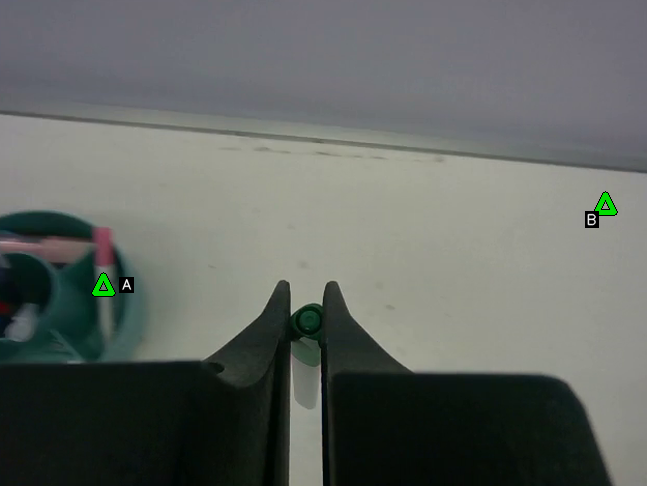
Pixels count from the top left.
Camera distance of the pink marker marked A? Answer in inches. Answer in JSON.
{"answer_in": 12.2}

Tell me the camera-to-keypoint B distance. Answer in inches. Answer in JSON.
{"answer_in": 21.6}

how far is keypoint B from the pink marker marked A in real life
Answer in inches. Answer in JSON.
{"answer_in": 24.2}

